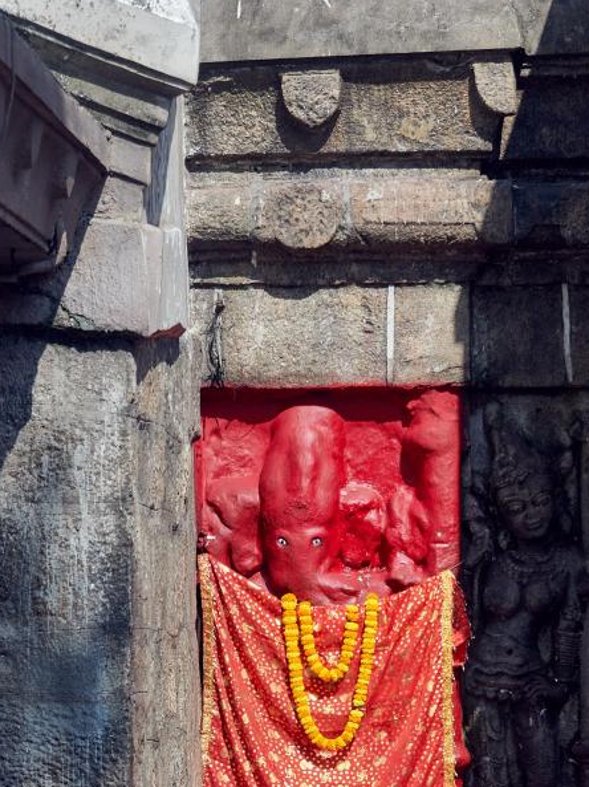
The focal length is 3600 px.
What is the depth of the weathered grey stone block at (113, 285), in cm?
896.9
